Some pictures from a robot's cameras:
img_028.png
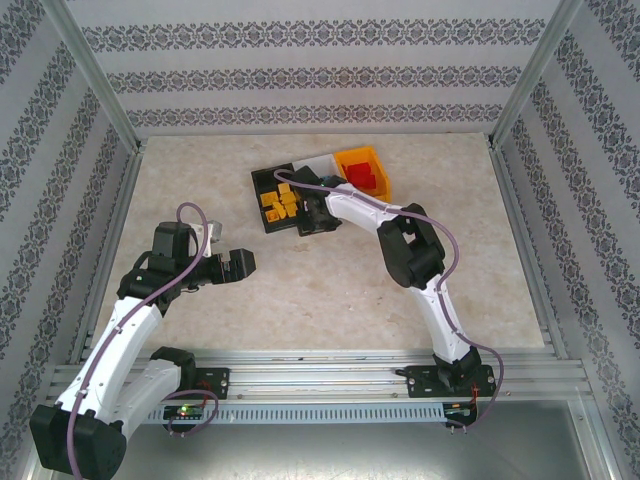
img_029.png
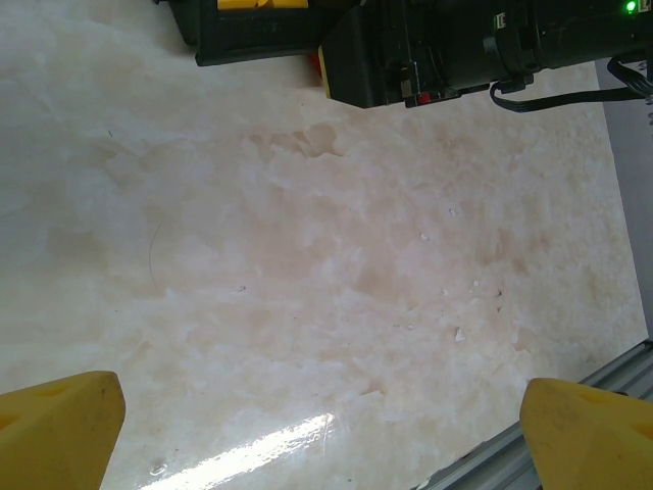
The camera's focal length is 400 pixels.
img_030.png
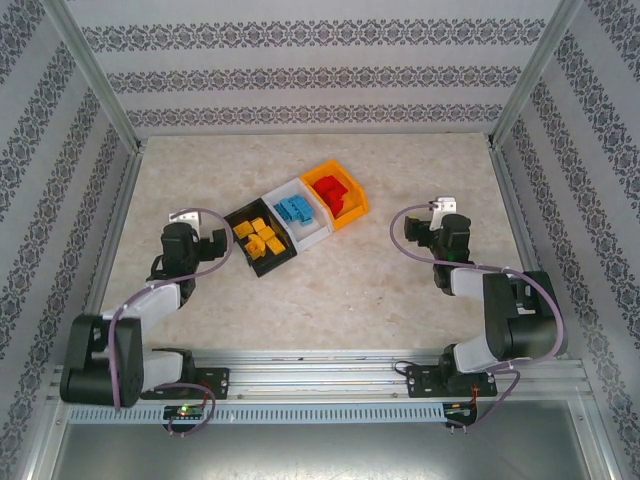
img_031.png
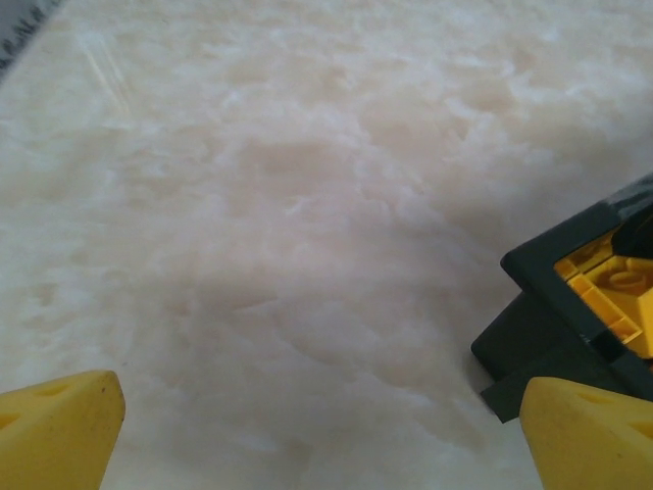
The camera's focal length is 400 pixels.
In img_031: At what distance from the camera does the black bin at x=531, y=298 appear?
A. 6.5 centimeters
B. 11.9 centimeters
B
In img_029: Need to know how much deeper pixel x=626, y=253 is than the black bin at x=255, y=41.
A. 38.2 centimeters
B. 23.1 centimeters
A
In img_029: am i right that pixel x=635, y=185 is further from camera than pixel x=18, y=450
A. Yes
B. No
A
